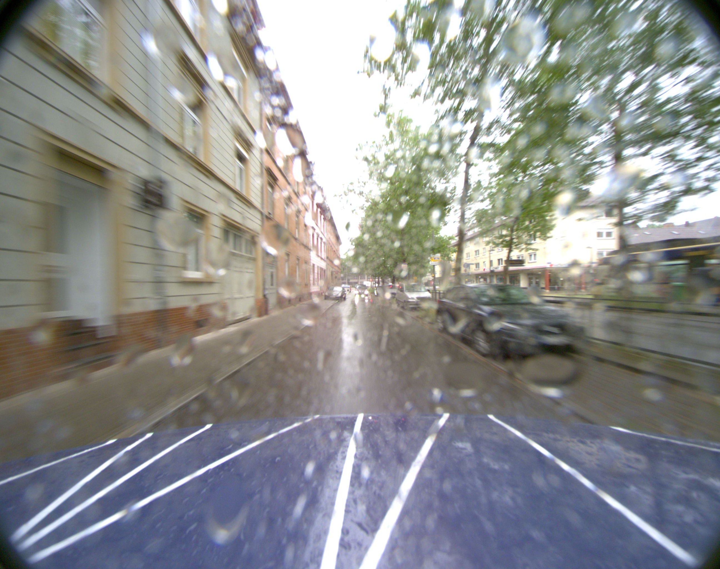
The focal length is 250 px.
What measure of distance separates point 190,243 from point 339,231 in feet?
143

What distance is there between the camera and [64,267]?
443 cm

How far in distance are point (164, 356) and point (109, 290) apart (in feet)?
5.71

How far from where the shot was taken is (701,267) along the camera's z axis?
1108 centimetres

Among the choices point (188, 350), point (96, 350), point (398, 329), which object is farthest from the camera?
point (398, 329)

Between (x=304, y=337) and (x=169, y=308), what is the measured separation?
150 inches

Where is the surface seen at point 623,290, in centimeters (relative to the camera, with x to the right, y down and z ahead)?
(1282, 14, 1236)

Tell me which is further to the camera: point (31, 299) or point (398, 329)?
point (398, 329)

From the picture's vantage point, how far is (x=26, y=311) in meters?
3.35

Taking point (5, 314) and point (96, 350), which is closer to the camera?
point (5, 314)

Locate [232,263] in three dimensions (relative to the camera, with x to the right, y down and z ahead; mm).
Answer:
(-4735, -879, 9320)

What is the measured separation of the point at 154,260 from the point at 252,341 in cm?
318

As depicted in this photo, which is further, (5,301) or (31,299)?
(31,299)

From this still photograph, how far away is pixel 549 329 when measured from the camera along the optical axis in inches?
167

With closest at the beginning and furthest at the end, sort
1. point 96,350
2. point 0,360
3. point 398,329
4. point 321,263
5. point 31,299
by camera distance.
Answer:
point 0,360 < point 31,299 < point 96,350 < point 398,329 < point 321,263

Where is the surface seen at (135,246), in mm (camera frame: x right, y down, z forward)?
(-4481, -804, 5017)

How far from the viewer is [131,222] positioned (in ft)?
16.2

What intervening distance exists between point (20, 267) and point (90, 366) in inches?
72.4

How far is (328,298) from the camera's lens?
2527 cm

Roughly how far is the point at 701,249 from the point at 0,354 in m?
21.1

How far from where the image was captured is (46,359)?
350 cm

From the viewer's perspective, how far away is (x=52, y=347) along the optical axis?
3.62 meters

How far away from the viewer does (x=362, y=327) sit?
1026cm
